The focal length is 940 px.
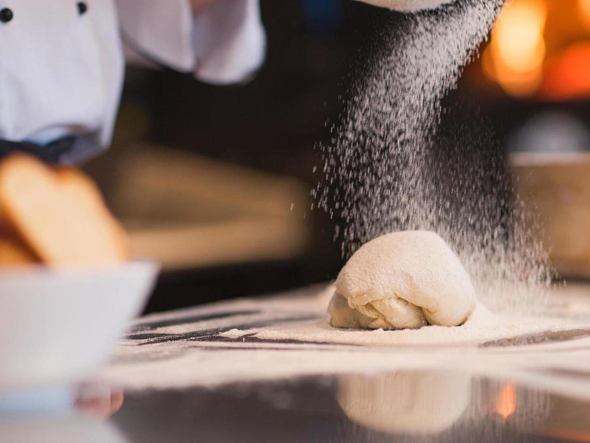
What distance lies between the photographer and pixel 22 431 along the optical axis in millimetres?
507

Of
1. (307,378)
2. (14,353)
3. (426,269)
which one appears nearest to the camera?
(14,353)

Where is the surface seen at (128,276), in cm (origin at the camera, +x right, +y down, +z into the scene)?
(-9, 3, 52)

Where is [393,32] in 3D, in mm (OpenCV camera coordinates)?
(116, -223, 1092)

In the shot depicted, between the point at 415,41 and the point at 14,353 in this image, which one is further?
the point at 415,41

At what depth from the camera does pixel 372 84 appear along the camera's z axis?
3.48 ft

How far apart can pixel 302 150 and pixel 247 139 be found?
0.93 ft

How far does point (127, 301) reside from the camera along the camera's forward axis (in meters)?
0.53

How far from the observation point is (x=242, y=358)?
0.73 meters

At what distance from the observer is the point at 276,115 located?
402cm

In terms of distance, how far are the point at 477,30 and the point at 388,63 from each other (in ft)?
0.36

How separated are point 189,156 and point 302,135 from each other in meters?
0.53

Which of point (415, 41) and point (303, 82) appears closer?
point (415, 41)

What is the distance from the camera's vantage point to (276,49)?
400 cm

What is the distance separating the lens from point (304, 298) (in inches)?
48.6

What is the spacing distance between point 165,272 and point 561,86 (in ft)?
5.73

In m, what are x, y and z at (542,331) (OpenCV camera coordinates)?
(0.23, 0.10, 0.85)

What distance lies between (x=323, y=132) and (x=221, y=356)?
3107 mm

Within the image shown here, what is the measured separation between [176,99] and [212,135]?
241mm

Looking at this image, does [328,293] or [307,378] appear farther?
[328,293]

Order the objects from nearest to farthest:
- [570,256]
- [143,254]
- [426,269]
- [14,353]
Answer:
[14,353] → [426,269] → [570,256] → [143,254]

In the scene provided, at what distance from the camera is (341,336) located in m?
0.85

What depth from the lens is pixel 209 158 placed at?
412 cm
